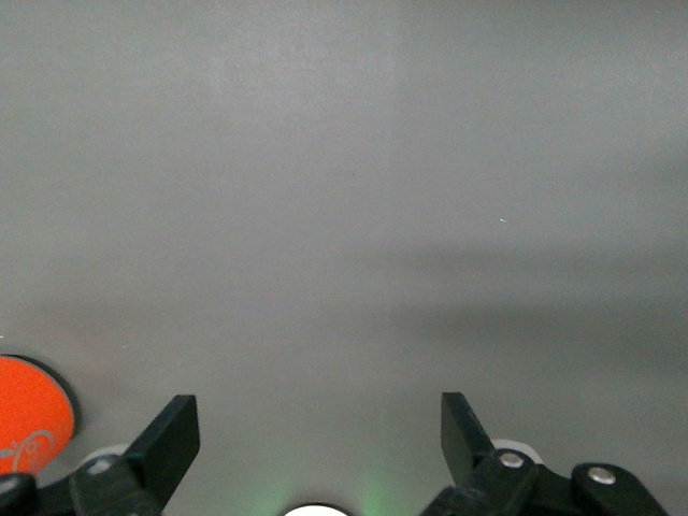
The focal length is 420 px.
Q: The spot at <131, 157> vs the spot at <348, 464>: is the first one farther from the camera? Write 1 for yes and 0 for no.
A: 0
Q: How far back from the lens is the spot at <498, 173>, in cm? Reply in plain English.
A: The spot at <498, 173> sits about 50.2 cm away.
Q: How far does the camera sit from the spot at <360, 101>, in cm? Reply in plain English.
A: Approximately 48.9 cm.
